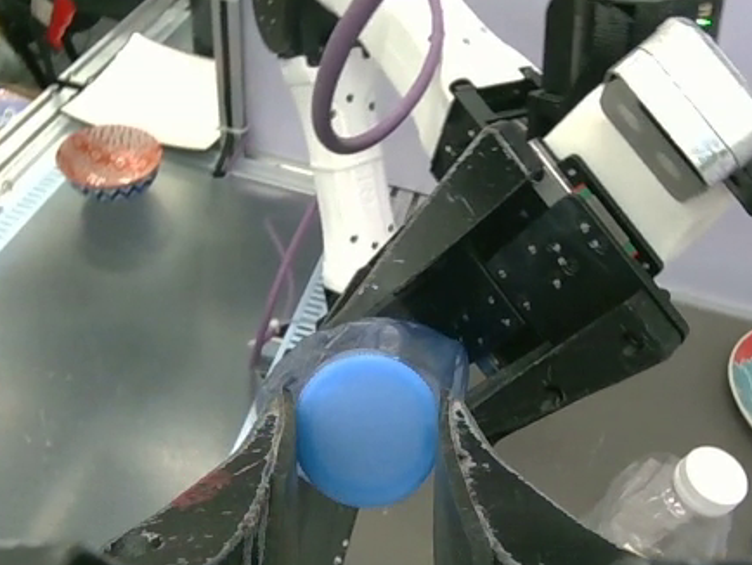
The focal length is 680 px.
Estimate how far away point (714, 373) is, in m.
0.770
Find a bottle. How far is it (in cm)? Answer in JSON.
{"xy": [667, 508], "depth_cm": 43.2}
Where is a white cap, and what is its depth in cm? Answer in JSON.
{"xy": [711, 480], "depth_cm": 41.3}
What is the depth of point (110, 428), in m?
0.632
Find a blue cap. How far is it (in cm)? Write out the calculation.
Position in the image: (368, 413)
Edges: (367, 354), (367, 506)
Span in pixels = 506 - 354 = 152 px
Real span ≈ 3.3 cm
Distance from the camera = focal length × real span / span in pixels = 680 × 3.3 / 152 = 14.8 cm
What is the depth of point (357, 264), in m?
0.567
